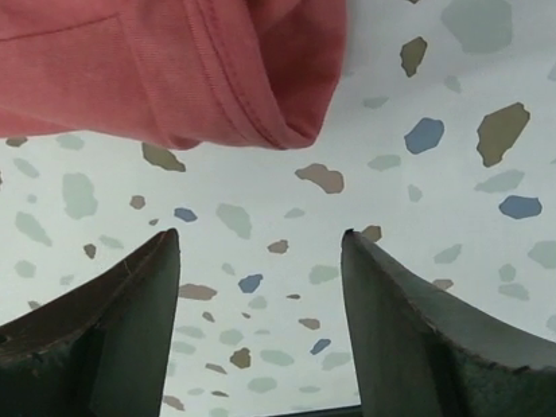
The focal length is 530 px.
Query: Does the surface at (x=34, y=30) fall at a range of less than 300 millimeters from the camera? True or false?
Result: True.
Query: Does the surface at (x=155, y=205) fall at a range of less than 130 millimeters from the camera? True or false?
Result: False.
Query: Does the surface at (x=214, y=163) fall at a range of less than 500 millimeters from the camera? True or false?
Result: True.
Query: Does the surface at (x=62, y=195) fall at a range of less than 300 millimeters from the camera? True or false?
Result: True.
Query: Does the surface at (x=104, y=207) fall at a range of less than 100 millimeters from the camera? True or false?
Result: False.
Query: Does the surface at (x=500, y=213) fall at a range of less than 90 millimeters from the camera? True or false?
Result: False.
